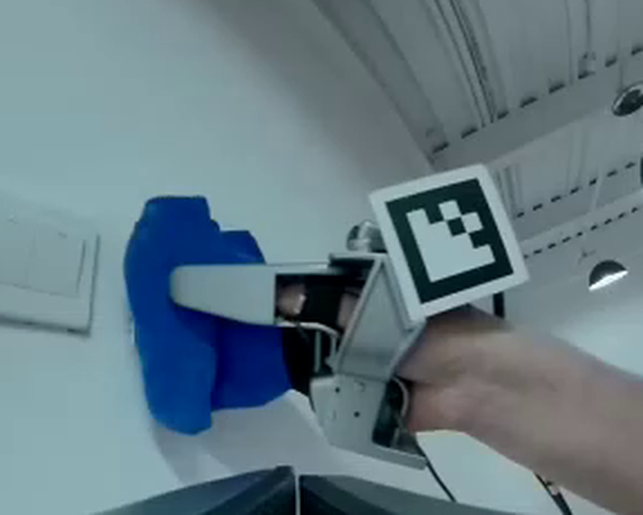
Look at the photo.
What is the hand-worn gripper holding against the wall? a blue cloth
What is the range offset of pixel x=576, y=305 behind pixel x=292, y=328? 3747 mm behind.
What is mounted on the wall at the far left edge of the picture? a white switch plate
I'd like the distance from the camera to pixel x=599, y=276. Its depth is about 3535 mm.
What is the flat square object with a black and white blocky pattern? It is a fiducial marker, a printed tag that cameras can track.
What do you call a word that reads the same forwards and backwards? a palindrome
